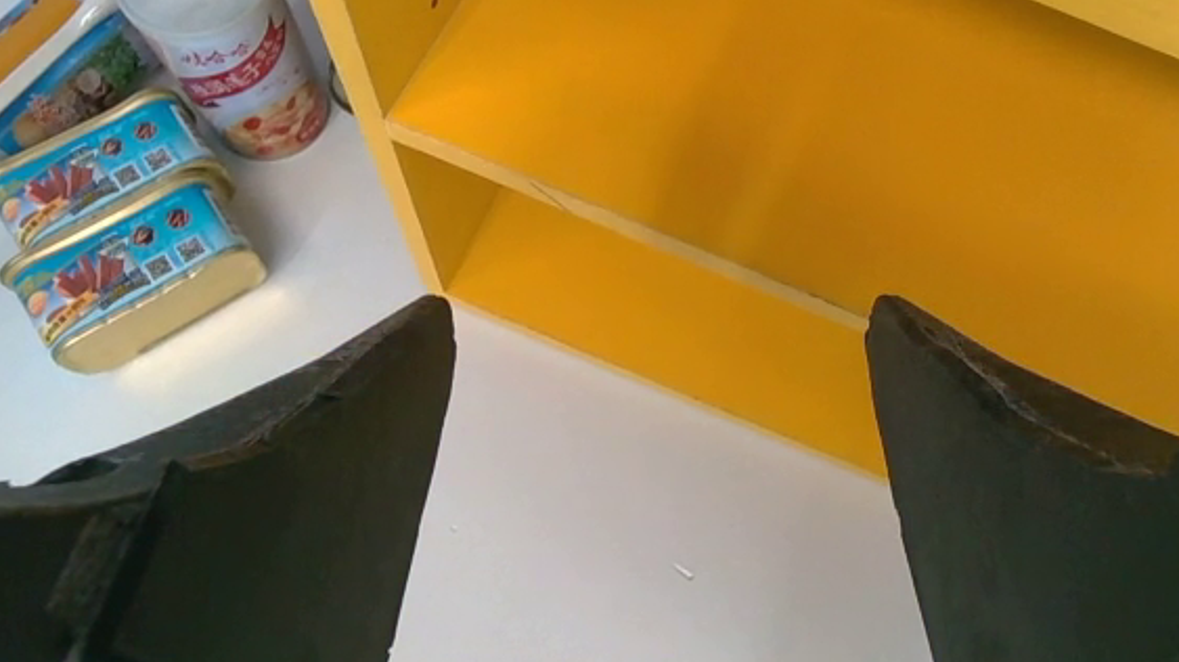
Verify: width of the tin @ (114, 285) > 10 centimeters?
no
distance camera the tin @ (114, 285)
37.2 centimeters
